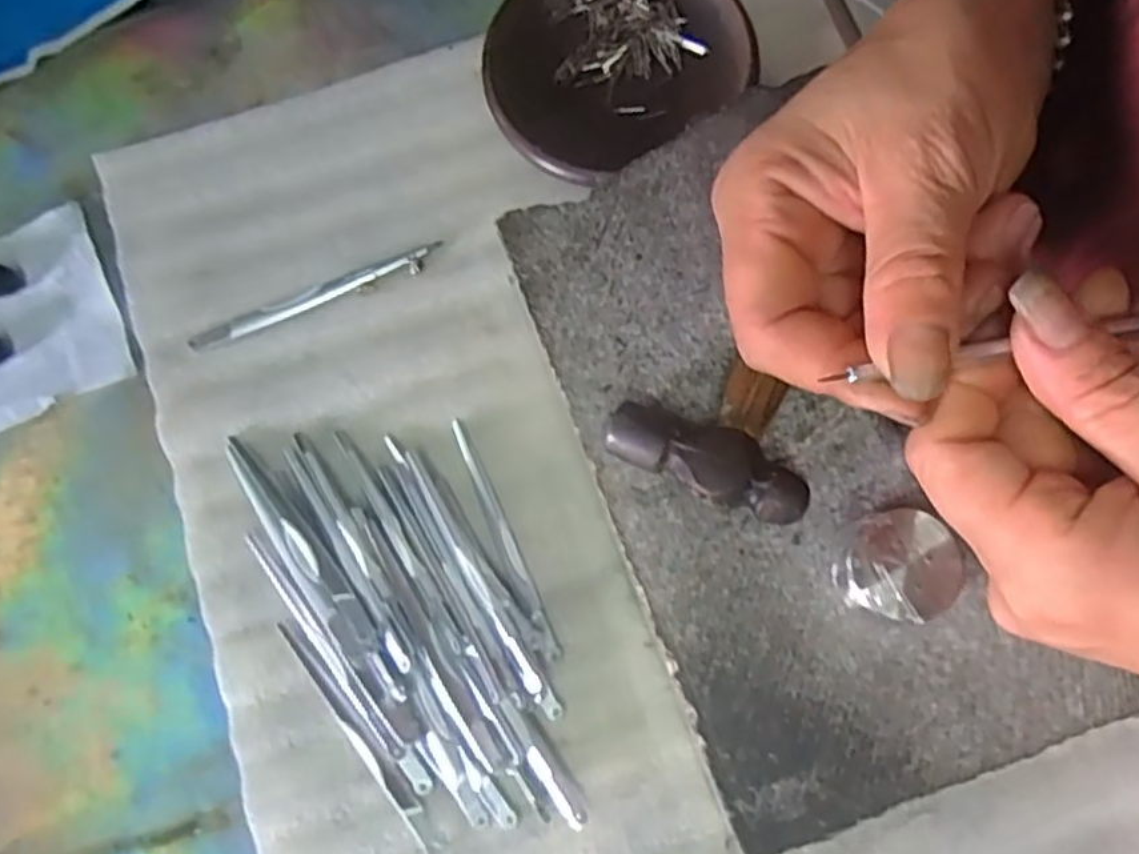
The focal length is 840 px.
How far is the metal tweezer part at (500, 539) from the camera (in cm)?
32.0
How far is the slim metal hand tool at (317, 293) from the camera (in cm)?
34.3
